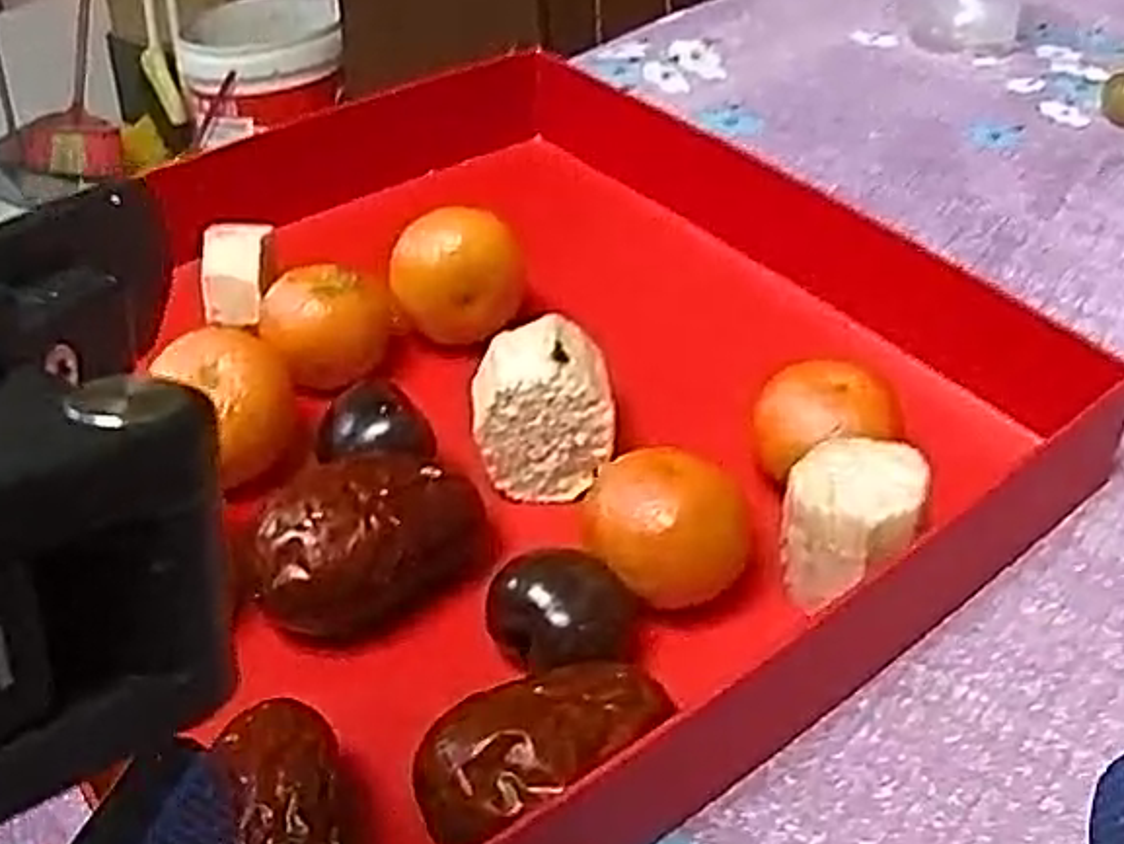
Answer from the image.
If this photo were cut into a left photo and a right photo, which one, left or right, would the white chunk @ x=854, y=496 mostly be missing from?
(A) right
(B) left
(B)
To slide the white chunk away from the small orange @ x=671, y=523, which way should I push it, right or left, from the camera's view?
(A) right
(B) left
(A)
